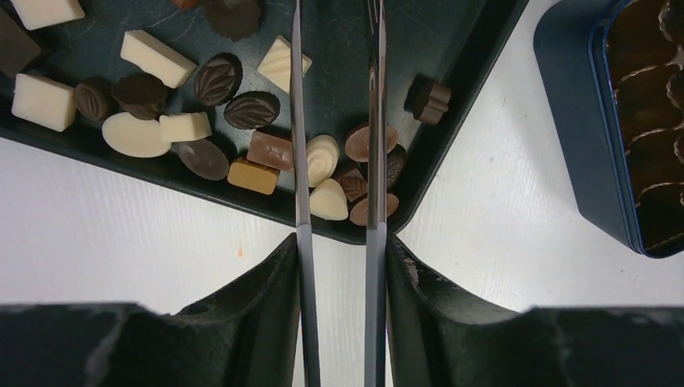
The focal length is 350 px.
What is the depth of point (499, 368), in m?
0.042
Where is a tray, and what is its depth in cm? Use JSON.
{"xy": [448, 38], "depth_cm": 22.5}
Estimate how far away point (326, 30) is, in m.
0.217
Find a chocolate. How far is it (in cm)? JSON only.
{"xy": [219, 74], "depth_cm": 20.9}
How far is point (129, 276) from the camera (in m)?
0.280
